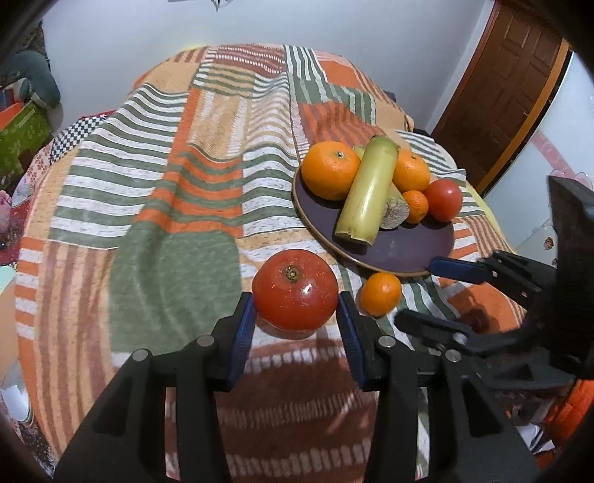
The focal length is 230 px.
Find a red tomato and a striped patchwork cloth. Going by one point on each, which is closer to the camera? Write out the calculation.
Red tomato: at (296, 285), depth ≈ 10.6 cm
Striped patchwork cloth: at (149, 230), depth ≈ 14.9 cm
Comparison: 10.6 < 14.9
Answer: red tomato
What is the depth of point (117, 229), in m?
0.168
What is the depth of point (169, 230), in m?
0.168
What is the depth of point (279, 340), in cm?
13.4
